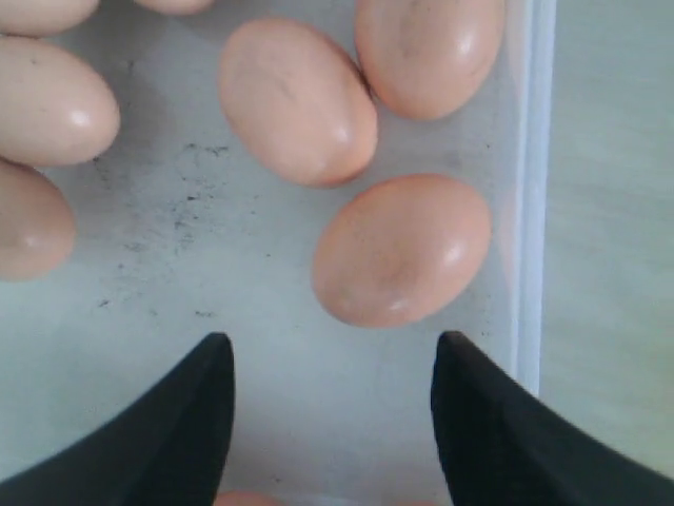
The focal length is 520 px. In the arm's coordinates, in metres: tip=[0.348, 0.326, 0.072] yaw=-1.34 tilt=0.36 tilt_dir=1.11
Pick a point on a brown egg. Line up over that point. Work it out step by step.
Brown egg: at (405, 247)
Spot straight below the gripper: (358, 331)
Error right in the picture: about 0.012 m
Error up in the picture: about 0.025 m
Picture right, in the arm's axes = (cos(yaw), sin(yaw)) = (cos(-1.34), sin(-1.34)) = (0.229, -0.973)
Picture up, in the arm's axes = (-sin(yaw), cos(yaw)) = (0.973, 0.229)
Move = error right * picture right + error up * picture up = 0.012 * (0.229, -0.973) + 0.025 * (0.973, 0.229) = (0.027, -0.006) m
Target = tip + move = (0.348, 0.326) + (0.027, -0.006) = (0.375, 0.320) m
Length of the move = sqrt(0.027^2 + (-0.006)^2) = 0.028 m
Lined up to begin with (within 0.02 m)? 0.028 >= 0.02, so no
